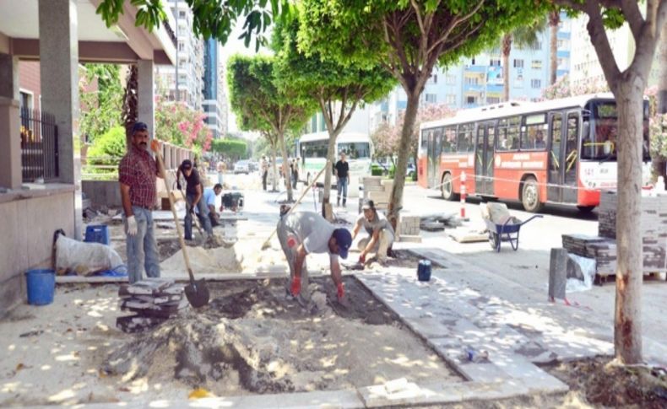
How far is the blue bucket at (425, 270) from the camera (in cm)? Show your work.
Edges: (424, 259), (424, 281)
Physical span ≈ 30.1 cm
Apparent span = 281 - 259 = 22 px
Focal length ≈ 560 px
Depth = focal length × physical span / apparent span = 560 × 30.1 / 22 = 766.2 cm
